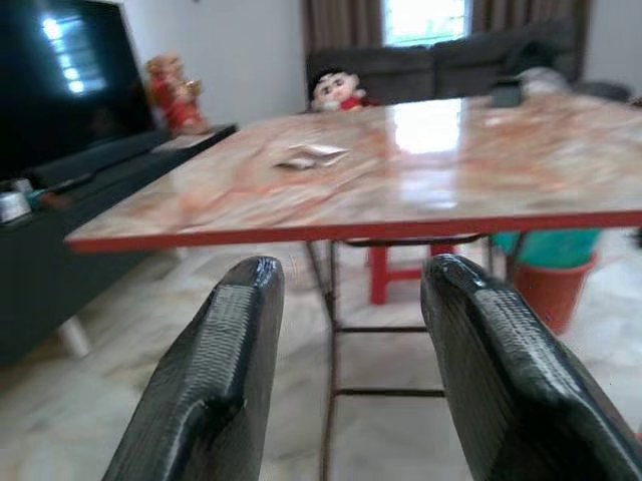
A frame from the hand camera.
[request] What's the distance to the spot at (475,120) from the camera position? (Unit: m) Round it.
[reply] 0.82
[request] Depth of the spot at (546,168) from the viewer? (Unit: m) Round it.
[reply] 0.50
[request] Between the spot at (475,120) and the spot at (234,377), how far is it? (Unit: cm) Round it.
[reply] 86
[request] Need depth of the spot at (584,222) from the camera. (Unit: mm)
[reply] 382
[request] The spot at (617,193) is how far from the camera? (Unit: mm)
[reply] 408
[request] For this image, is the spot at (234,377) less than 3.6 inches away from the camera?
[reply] yes
